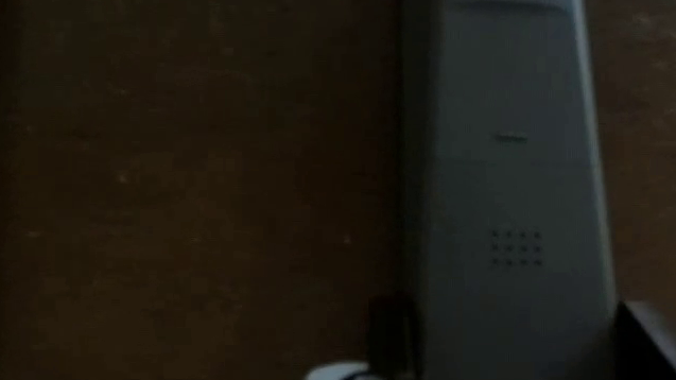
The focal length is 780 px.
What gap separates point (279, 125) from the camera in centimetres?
19.4

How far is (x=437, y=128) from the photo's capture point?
0.172 meters

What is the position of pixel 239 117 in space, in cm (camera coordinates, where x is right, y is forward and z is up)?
(-2.4, 19.5, 1.8)

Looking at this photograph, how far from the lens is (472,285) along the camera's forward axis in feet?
0.521

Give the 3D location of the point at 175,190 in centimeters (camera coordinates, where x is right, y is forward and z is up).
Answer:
(-3.9, 18.8, 0.0)

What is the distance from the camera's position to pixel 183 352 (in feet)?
0.566

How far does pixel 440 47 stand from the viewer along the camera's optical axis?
180mm

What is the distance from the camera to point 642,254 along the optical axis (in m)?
0.182

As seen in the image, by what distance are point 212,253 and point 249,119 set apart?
0.035 metres

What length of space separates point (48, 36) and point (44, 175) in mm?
38

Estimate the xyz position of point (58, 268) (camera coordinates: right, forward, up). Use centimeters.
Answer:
(-6.4, 18.0, -1.8)

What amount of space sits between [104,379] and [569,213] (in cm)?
10.7

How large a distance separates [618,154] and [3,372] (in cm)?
15.3

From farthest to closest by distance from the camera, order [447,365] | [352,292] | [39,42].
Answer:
[39,42] → [352,292] → [447,365]

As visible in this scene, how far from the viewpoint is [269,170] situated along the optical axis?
0.622ft

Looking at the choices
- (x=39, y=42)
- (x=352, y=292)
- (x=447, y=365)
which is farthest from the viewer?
(x=39, y=42)

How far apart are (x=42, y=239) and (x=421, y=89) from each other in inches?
3.70

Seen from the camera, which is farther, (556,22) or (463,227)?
(556,22)

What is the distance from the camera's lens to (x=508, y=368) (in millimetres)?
153

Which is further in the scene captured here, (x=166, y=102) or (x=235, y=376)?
(x=166, y=102)

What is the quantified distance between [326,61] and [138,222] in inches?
2.44

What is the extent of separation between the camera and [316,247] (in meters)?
0.182
